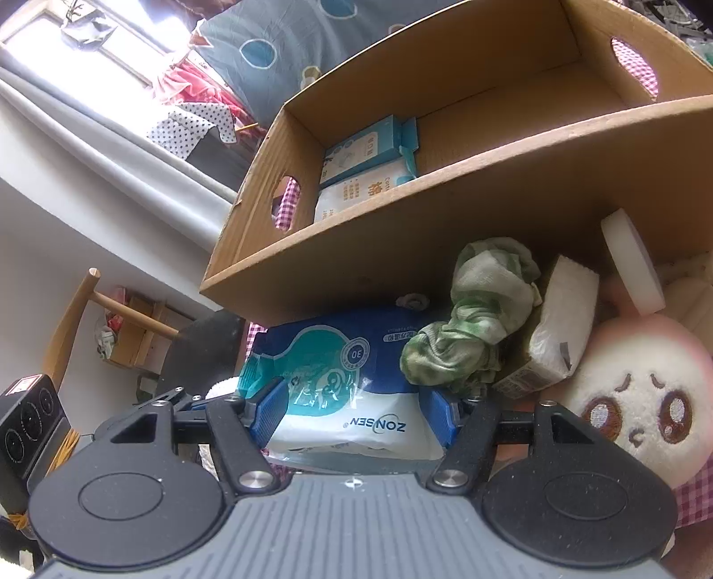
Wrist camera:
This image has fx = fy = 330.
- Estimate how far from the lens the spot at x=119, y=273 is.
- around 102.3 centimetres
- Locate a white tissue packet and estimate the distance from the camera (centimetres).
- x=564, y=321, 11.9 centimetres
- Find the crumpled green cloth. Give the pixel, then the depth in centimetres.
- x=477, y=312, 13.3 centimetres
